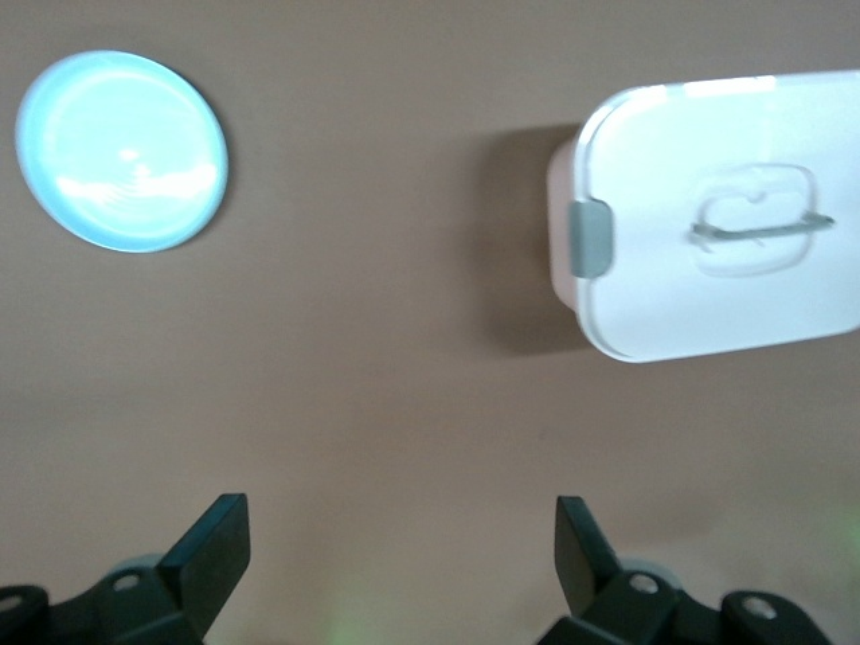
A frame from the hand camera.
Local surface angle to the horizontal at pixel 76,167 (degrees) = 3
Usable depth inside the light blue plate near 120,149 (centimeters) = 1.2
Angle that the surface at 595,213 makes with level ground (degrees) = 5
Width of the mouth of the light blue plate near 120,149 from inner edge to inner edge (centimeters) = 17.4
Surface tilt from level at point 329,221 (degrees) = 0
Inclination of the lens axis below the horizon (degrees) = 75
